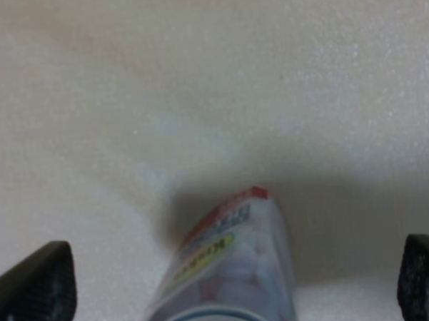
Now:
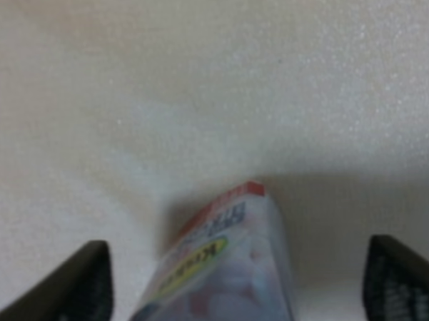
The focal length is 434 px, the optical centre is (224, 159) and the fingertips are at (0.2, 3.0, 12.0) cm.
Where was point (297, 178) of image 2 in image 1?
[297, 183]
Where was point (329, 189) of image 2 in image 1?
[327, 193]
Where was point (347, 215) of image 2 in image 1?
[345, 218]
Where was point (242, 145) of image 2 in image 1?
[246, 152]
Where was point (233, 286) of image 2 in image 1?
[240, 275]
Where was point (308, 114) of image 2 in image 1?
[306, 125]
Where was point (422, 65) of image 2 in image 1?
[410, 80]
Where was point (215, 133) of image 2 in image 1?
[221, 142]
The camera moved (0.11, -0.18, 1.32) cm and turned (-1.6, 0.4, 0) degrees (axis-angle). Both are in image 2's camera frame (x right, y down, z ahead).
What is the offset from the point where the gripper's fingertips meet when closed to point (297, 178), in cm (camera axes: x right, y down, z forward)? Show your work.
Match in image 1: (297, 183)
Lens distortion: small
Corrected for the turn = (297, 183) rotated by (1.6, -0.4, 0) degrees = (294, 171)
Shift in y = 171 - 178 = -7 px, too small to triangulate
Depth ≈ 14.3 cm
Right of the camera = (x - centre x) × depth / focal length = (297 - 224) × 14.3 / 434 = 2.4 cm
Down from the camera = (y - centre y) × depth / focal length = (178 - 159) × 14.3 / 434 = 0.6 cm
From the fingertips = (right, down, depth) - fingertips = (2.4, 0.6, 14.3) - (0.2, 3.0, 12.0) = (2.2, -2.4, 2.3) cm
If I closed now, would that point be between the fingertips? no
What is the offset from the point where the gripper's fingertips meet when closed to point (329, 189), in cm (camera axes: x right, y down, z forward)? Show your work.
Match in image 1: (327, 193)
Lens distortion: small
Corrected for the turn = (327, 193) rotated by (1.6, -0.4, 0) degrees = (324, 181)
Shift in y = 181 - 189 = -8 px, too small to triangulate
Depth ≈ 14.3 cm
Right of the camera = (x - centre x) × depth / focal length = (329 - 224) × 14.3 / 434 = 3.5 cm
Down from the camera = (y - centre y) × depth / focal length = (189 - 159) × 14.3 / 434 = 1.0 cm
From the fingertips = (right, down, depth) - fingertips = (3.5, 1.0, 14.3) - (0.2, 3.0, 12.0) = (3.3, -2.0, 2.3) cm
If I closed now, would that point be between the fingertips? no
